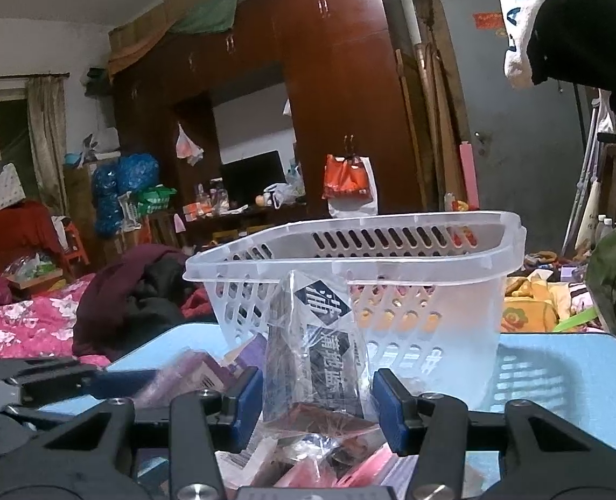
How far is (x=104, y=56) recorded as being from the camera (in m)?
3.62

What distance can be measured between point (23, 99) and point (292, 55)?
271.5 cm

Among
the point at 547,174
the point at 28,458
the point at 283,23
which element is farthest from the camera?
the point at 283,23

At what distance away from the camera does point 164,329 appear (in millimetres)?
1033

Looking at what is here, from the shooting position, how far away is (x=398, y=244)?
1.409 ft

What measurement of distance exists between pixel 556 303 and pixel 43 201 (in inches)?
155.27

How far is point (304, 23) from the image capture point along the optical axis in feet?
7.98

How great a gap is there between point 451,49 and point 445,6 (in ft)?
1.09

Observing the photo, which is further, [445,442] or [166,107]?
[166,107]

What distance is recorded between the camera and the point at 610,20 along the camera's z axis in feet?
2.61

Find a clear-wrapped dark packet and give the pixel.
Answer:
(318, 358)

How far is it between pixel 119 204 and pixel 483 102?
2.94 meters

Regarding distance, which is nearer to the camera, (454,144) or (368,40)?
(368,40)

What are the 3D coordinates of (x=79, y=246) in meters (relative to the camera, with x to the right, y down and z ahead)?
(-2.096, -0.065, 3.281)

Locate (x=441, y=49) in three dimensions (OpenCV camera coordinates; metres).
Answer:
(0.924, -1.434, 2.475)

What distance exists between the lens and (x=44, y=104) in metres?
3.17

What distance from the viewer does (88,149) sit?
11.126 ft

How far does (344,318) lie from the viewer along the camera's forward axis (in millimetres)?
152
